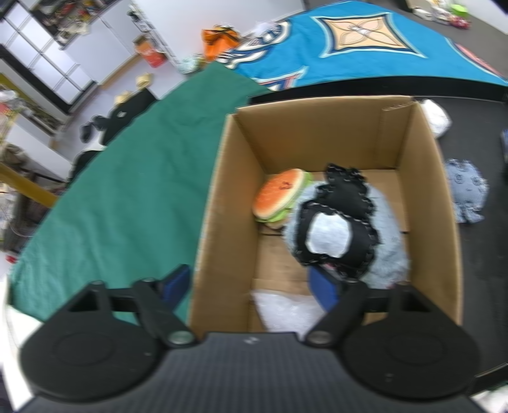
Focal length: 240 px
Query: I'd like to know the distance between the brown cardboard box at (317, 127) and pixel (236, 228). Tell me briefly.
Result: Roughly 4.2 inches.
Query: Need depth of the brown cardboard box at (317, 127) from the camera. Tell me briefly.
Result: 7.1 inches.
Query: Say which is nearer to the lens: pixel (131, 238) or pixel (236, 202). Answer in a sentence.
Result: That would be pixel (236, 202).
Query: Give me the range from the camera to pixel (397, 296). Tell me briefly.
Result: 2.9 inches or so.
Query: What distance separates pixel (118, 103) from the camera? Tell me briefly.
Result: Depth: 57.4 inches.
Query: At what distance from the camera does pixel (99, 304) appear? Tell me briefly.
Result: 2.8 inches.
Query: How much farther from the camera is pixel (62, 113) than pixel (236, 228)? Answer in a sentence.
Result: My estimate is 77.1 inches.
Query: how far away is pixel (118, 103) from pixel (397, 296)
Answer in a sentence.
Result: They're about 76.2 inches apart.
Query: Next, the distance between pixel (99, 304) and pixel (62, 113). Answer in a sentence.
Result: It's about 134.7 inches.
